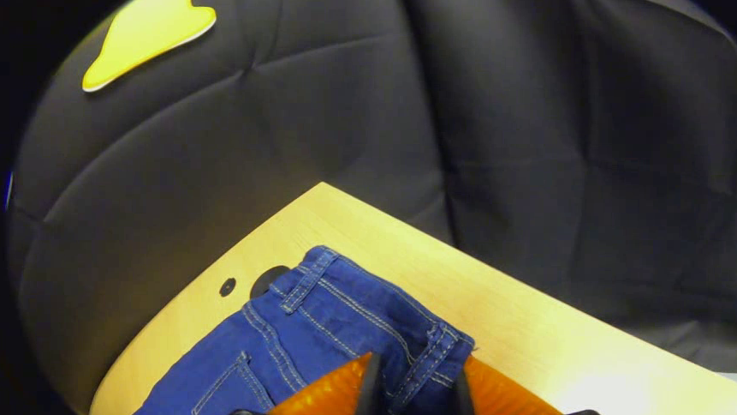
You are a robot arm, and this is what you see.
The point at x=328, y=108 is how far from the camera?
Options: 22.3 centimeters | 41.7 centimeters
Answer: 41.7 centimeters
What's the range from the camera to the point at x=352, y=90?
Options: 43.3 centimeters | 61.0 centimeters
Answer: 43.3 centimeters
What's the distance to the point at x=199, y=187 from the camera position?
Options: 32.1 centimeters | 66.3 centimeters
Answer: 32.1 centimeters
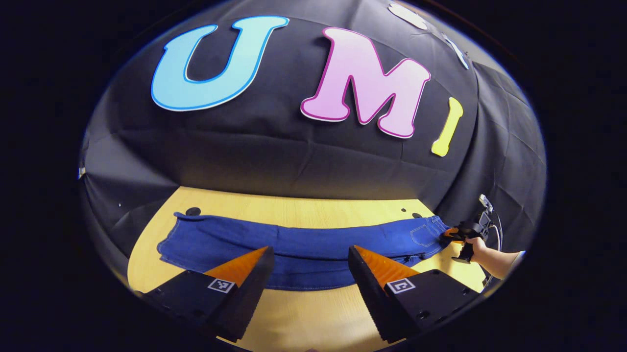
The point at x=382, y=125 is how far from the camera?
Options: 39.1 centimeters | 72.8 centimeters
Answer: 39.1 centimeters
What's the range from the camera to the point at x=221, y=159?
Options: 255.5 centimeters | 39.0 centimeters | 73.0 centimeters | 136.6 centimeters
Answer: 39.0 centimeters
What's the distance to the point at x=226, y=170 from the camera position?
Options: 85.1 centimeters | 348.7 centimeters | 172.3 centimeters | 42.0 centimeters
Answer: 42.0 centimeters
